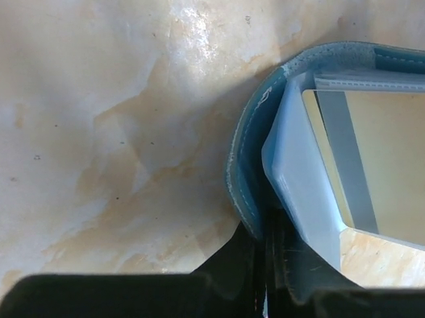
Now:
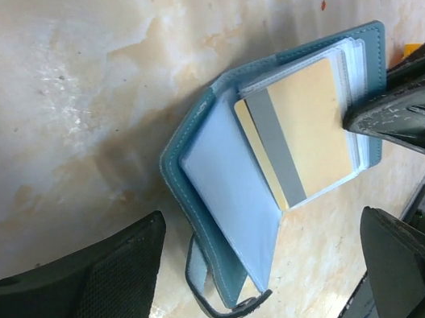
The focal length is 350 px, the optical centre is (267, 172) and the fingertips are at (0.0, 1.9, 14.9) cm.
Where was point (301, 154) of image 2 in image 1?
[379, 192]
